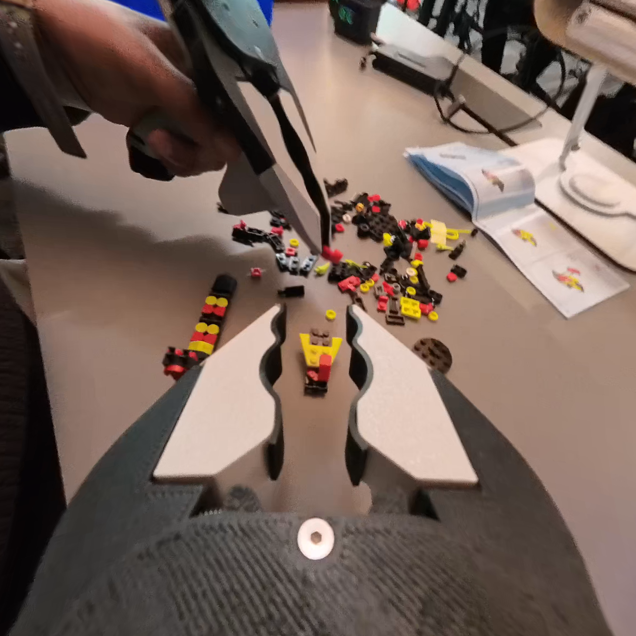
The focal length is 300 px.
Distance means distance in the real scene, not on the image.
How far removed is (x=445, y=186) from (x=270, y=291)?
9.76 inches

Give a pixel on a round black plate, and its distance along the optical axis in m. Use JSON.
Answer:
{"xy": [433, 354], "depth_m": 0.234}

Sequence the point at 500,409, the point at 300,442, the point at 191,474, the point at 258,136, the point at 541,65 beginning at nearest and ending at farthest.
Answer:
1. the point at 191,474
2. the point at 258,136
3. the point at 300,442
4. the point at 500,409
5. the point at 541,65

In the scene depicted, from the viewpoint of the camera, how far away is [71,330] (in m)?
0.209

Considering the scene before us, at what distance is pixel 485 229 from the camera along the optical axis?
1.075 feet

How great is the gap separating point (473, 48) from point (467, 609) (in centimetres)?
299.7

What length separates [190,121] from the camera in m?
0.179

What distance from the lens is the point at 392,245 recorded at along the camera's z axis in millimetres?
291

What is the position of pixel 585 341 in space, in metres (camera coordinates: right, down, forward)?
(0.237, 0.022, 0.265)

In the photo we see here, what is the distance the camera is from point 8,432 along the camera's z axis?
0.144m

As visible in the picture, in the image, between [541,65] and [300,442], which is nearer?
[300,442]

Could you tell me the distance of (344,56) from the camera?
0.536 meters

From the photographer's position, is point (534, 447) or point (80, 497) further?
point (534, 447)

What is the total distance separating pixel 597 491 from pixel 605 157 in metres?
0.500

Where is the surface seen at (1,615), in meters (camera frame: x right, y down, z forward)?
(-0.141, 0.133, 0.126)

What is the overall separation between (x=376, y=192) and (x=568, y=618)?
354 millimetres

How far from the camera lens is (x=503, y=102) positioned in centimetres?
51.7

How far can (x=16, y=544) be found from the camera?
0.450 feet

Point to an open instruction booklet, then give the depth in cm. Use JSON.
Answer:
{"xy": [519, 223], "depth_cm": 34.1}
